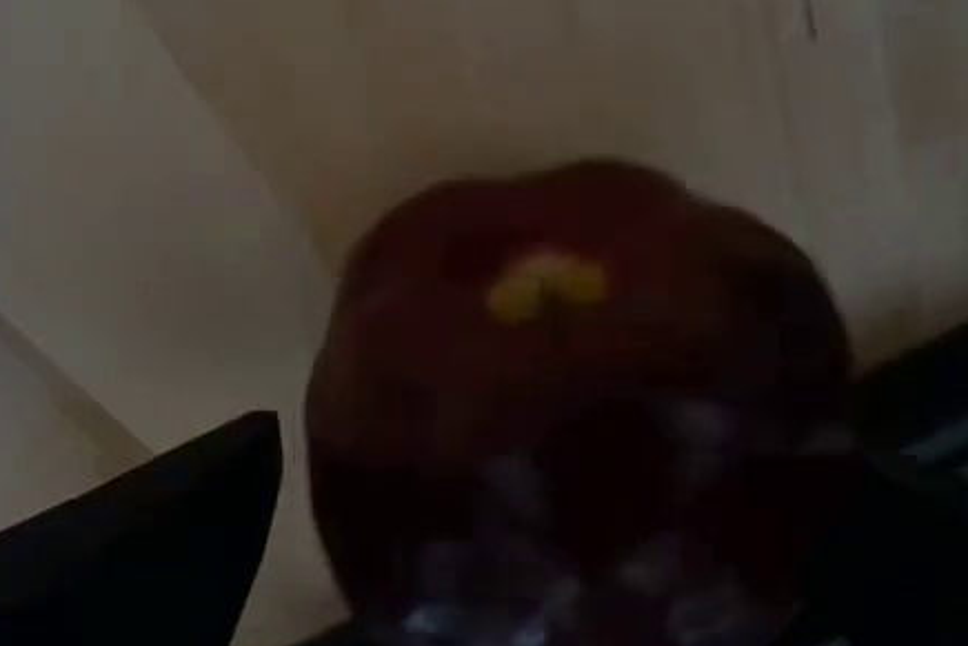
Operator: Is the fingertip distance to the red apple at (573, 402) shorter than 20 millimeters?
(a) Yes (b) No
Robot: (b)
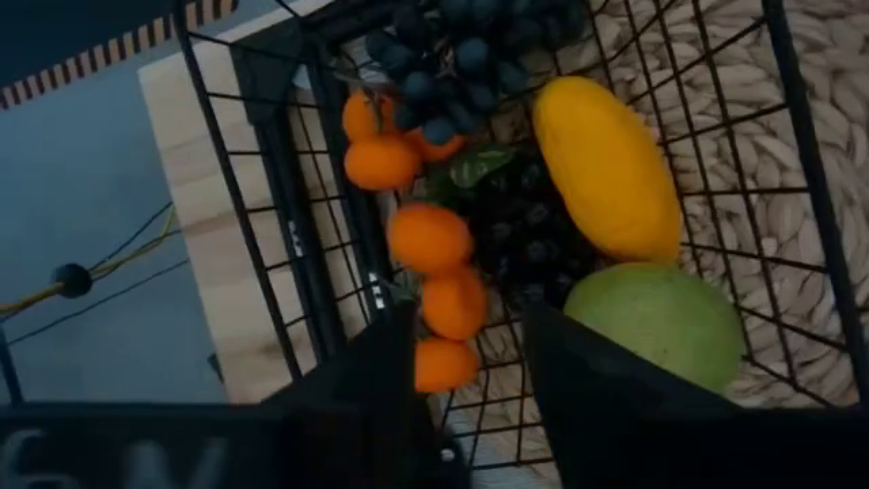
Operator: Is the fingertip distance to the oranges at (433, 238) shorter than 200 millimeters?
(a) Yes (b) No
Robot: (a)
